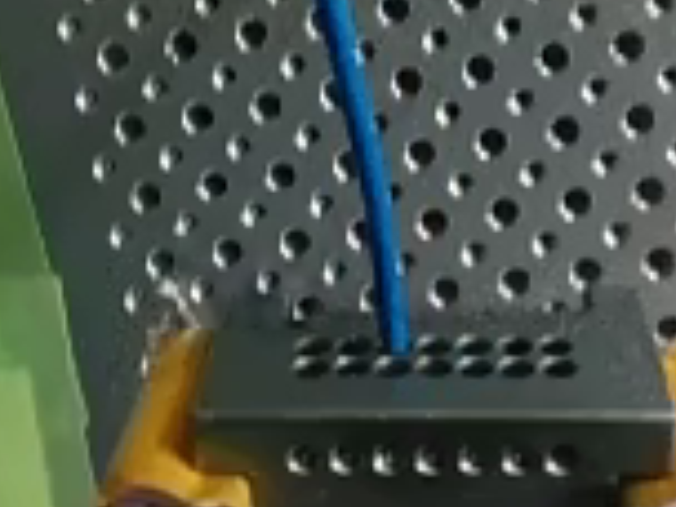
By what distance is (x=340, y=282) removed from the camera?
38.3 cm

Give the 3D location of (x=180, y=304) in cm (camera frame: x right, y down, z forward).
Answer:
(-4.6, 1.5, 39.4)

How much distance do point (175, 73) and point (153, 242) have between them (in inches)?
1.98

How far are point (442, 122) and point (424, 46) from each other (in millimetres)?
21

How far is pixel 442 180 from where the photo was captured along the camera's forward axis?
368mm

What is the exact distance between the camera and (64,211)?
391 mm

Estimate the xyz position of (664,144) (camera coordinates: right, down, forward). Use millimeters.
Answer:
(88, -29, 354)

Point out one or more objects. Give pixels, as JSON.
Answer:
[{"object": "black connector", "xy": [424, 362]}]

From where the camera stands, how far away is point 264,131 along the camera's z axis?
0.373 meters

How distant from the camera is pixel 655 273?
0.368 m

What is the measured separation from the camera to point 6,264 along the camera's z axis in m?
0.400

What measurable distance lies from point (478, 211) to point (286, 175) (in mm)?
56

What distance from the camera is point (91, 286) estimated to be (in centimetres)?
39.7

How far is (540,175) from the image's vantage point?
0.366 meters
